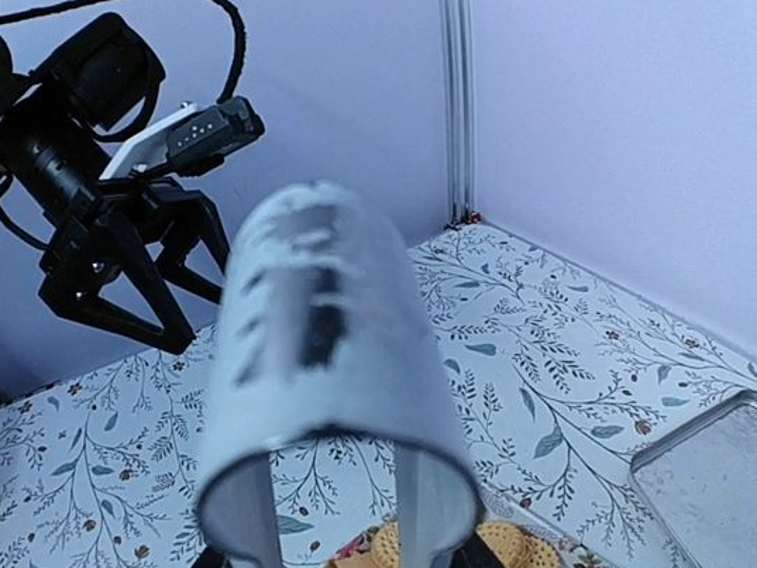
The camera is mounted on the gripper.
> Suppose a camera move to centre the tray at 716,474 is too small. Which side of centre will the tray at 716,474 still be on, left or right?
Right
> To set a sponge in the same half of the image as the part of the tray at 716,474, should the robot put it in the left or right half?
Right
